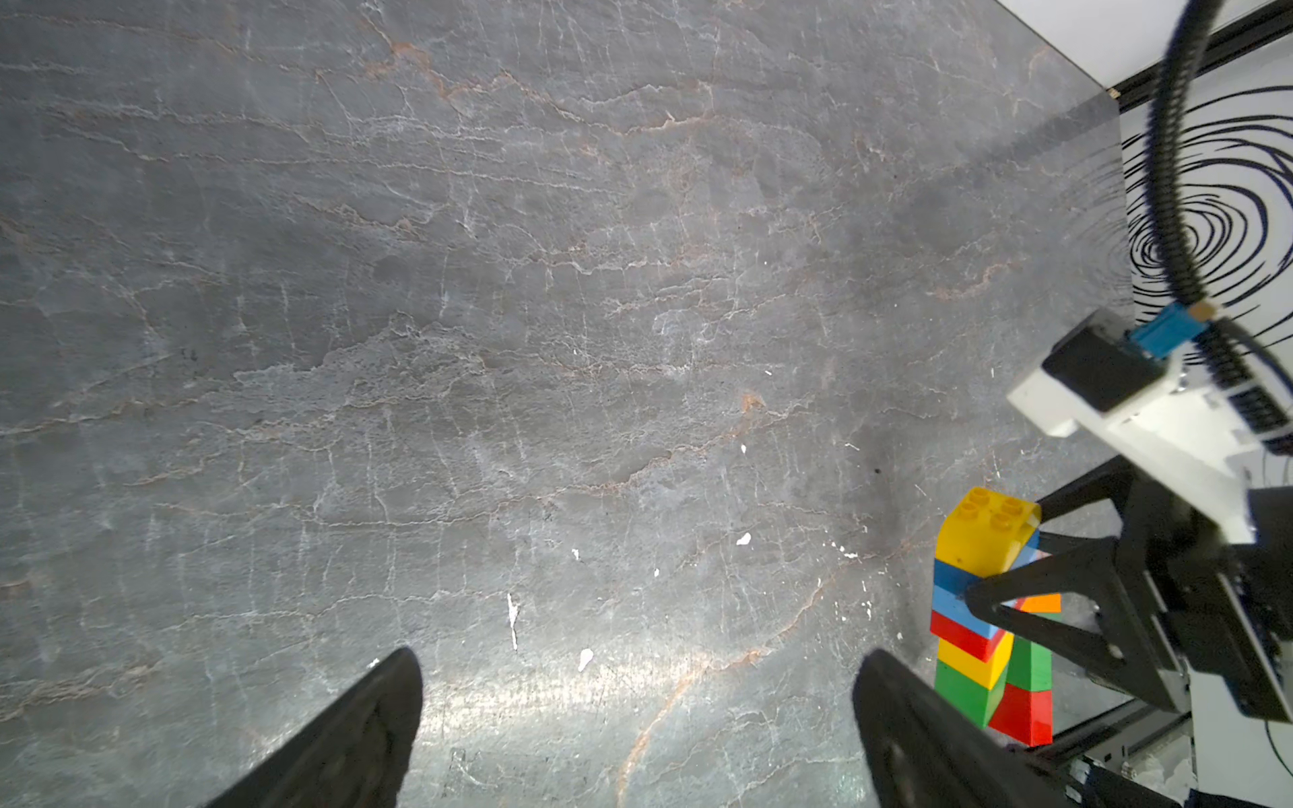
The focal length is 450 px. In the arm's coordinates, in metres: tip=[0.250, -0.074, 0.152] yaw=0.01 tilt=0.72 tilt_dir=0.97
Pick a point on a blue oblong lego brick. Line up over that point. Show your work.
Blue oblong lego brick: at (949, 604)
Spot straight below the gripper: (510, 548)
Error right in the image ≈ 0.240 m
Error up in the image ≈ -0.040 m
Image right, in the arm's axes = (cos(yaw), sin(yaw)) = (cos(0.01), sin(0.01)) = (1.000, 0.010)
Image up, in the arm's axes = (-sin(yaw), cos(yaw)) = (-0.010, 1.000)
Move = error right · image right + error up · image up = 0.240 · (1.000, 0.010) + (-0.040) · (-0.010, 1.000) = (0.240, -0.038) m
Target = tip + move = (0.250, -0.074) + (0.240, -0.038) = (0.490, -0.112) m
Distance to move = √(0.240² + (-0.038)²) = 0.243 m
Lined up to begin with (within 0.02 m)? 0.243 ≥ 0.02, so no
